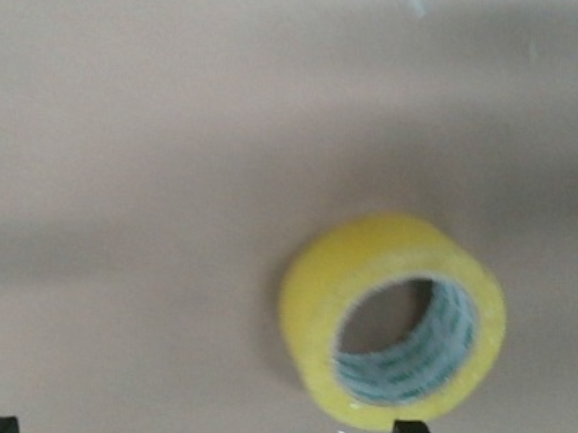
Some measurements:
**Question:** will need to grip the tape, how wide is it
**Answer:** The true width of the tape is 106 mm.

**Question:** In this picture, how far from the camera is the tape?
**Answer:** The tape appears at a camera distance of 348 mm.

